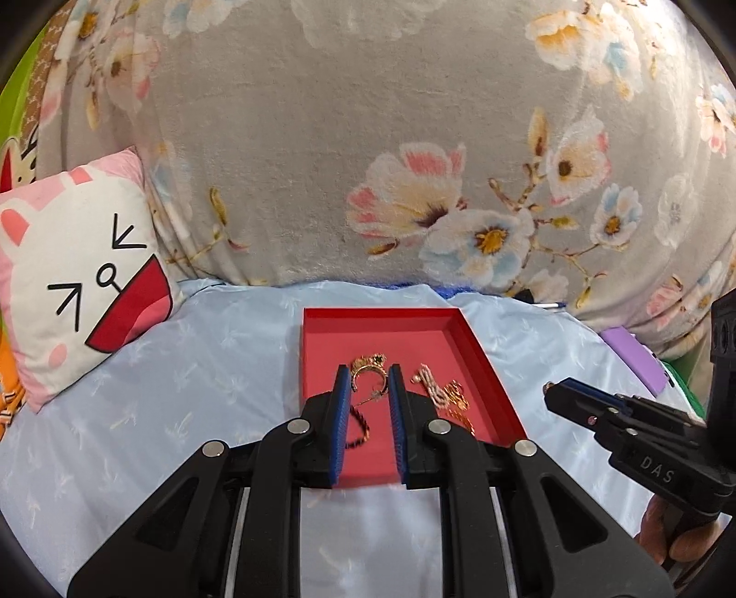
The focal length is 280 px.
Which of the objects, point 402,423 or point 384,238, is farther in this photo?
point 384,238

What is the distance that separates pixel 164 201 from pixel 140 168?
9.8 centimetres

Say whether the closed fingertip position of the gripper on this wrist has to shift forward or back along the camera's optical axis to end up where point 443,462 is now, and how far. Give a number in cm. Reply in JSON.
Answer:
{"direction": "back", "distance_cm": 6.5}

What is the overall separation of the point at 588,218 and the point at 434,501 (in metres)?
0.56

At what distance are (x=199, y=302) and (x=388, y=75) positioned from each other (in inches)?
17.98

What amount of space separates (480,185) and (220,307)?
46.6 centimetres

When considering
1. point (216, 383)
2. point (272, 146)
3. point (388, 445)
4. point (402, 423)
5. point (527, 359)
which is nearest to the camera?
point (402, 423)

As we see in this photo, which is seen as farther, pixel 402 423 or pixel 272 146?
pixel 272 146

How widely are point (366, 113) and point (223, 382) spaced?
1.324 ft

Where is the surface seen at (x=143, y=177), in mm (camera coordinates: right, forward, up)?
(-427, 374, 230)

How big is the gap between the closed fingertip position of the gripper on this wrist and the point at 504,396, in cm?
25.9

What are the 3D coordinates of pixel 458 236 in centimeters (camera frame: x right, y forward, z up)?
(15.8, 47.0, 10.8)

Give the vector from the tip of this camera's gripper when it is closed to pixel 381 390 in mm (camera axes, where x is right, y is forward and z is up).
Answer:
(17, 220, -83)

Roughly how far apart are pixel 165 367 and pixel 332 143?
394mm

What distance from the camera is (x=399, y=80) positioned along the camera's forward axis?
0.29m

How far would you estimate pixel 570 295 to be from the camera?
55.8 cm

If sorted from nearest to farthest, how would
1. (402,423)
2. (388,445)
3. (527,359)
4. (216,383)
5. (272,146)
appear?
(402,423)
(388,445)
(216,383)
(272,146)
(527,359)

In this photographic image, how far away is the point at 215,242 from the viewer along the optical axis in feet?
1.47

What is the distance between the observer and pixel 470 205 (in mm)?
427

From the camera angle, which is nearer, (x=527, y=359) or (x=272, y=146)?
(x=272, y=146)

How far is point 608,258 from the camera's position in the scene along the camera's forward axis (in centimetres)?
47.7

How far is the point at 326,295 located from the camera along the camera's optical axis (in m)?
0.50

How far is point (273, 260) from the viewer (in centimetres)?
48.3

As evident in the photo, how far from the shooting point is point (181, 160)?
0.34 meters

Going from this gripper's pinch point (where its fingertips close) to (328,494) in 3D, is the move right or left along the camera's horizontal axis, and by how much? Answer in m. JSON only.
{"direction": "left", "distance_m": 0.039}

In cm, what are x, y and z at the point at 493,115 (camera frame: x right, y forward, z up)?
(18.2, 31.9, 26.6)

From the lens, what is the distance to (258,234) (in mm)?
445
